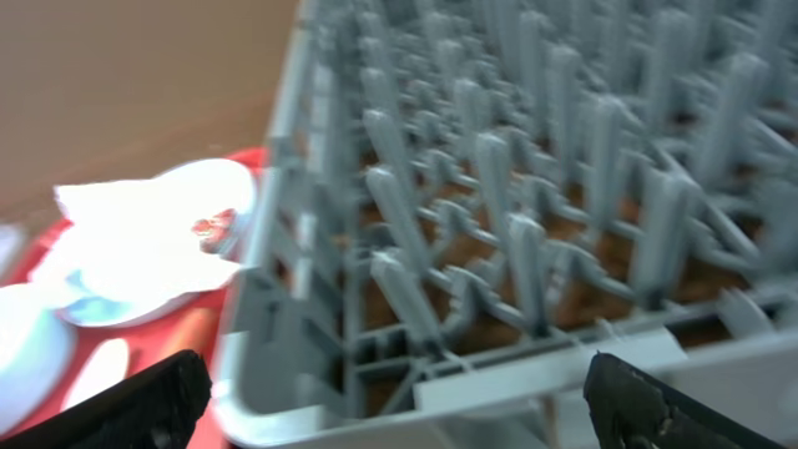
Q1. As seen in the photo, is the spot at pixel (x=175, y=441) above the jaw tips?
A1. No

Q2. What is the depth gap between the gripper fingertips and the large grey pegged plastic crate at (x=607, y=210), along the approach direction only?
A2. 12.9 cm

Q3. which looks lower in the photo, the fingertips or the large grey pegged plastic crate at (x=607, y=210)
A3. The fingertips

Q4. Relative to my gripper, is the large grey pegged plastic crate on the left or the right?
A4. Right

